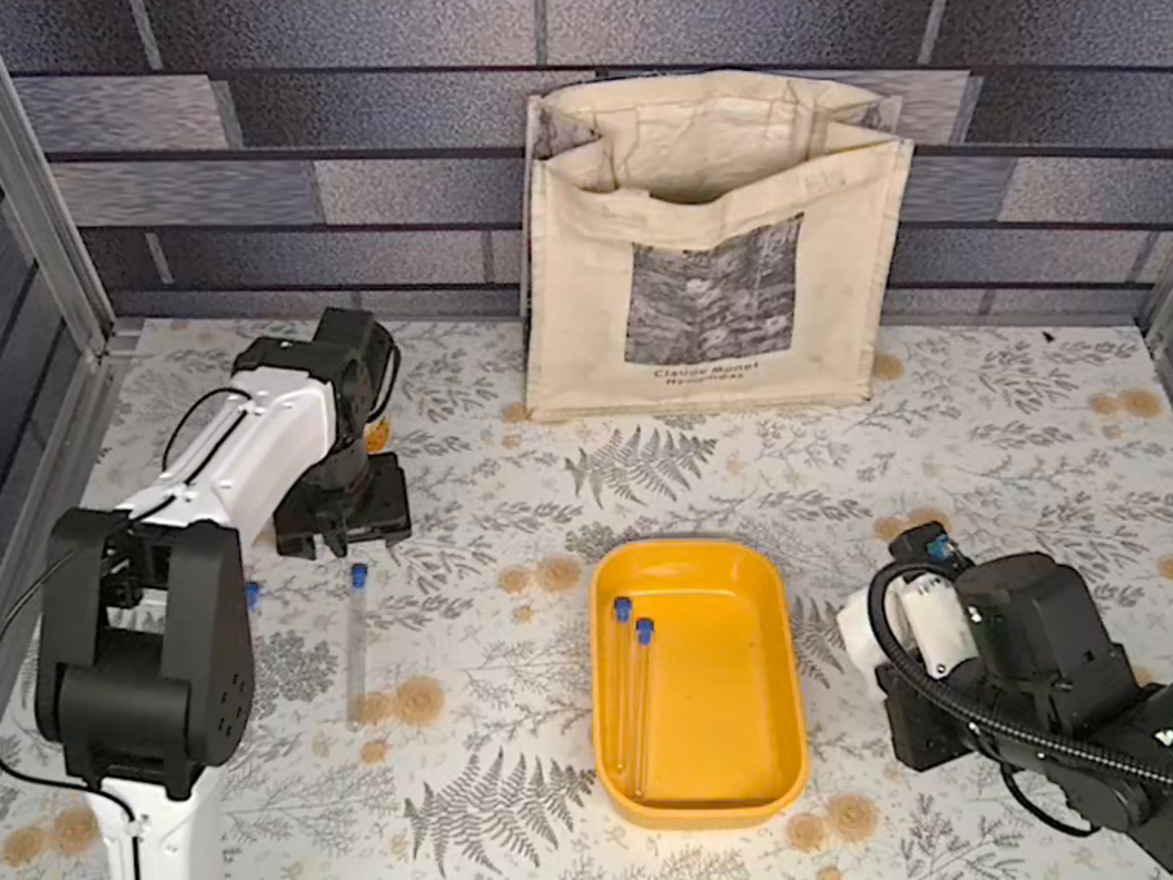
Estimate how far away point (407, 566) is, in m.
1.042
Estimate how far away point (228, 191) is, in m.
1.143
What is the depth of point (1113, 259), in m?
1.221
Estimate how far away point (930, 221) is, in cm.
116.3
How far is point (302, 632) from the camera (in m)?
0.996
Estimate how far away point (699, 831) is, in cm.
88.0
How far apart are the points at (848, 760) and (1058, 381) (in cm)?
50.8
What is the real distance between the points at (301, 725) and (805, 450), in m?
0.549
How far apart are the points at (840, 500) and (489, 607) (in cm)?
35.7
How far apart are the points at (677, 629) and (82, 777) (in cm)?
54.4
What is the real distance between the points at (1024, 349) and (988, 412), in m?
0.106
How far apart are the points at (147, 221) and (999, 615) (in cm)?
93.1
